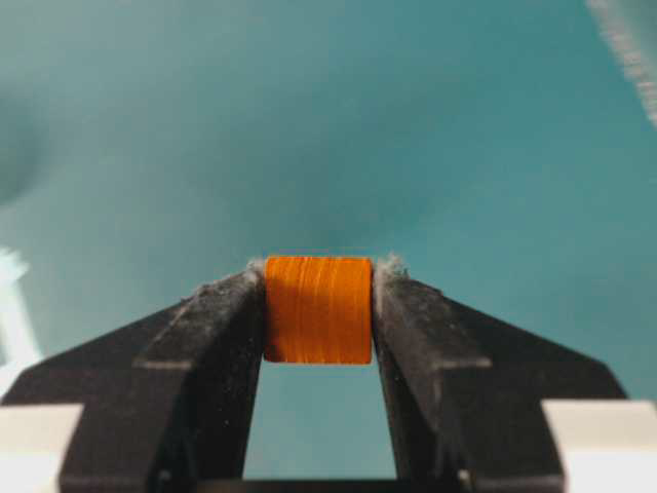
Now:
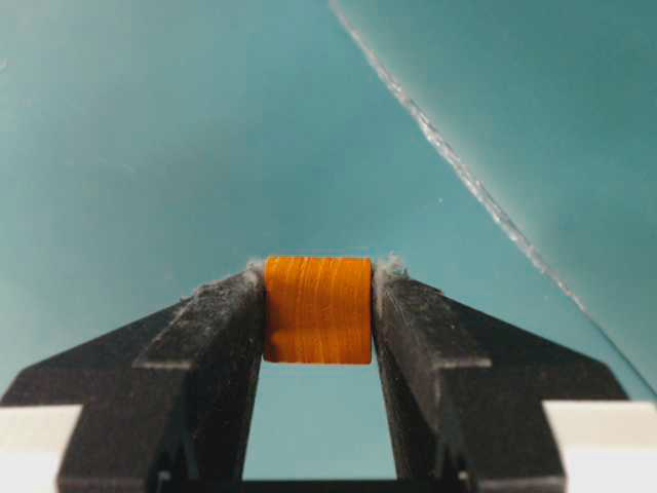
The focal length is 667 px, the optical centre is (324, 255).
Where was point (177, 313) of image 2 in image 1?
on the gripper
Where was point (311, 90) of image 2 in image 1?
[534, 52]
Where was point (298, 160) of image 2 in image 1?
[512, 119]
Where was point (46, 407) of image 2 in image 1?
on the gripper
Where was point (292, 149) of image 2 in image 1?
[507, 107]
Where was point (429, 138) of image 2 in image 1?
[649, 116]
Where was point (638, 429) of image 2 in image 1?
on the gripper
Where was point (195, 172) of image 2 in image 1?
[408, 114]
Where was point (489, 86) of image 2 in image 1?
out of view
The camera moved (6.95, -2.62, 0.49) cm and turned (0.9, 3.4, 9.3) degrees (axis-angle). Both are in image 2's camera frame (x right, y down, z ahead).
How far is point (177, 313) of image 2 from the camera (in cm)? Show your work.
Same point in image 1: it moves with the camera, so can't triangulate
Depth by eye ≈ 11.5 cm
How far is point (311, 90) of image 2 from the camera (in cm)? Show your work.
Same point in image 1: (534, 52)
Lens distortion: small
With the camera's turn undone = (534, 52) rotated by (-0.9, -3.4, -9.3) degrees = (457, 39)
Disparity in x = 457 − 311 = 146 px
Pixels from centre = 457 − 324 = 133 px
Depth = (focal length × move right − pixels from centre × move ahead) ÷ disparity = (667 × 6.95 − 133 × 0.49) ÷ 146 = (4635.65 − 65.17) ÷ 146 = 4570.48 ÷ 146 = 31.3 cm
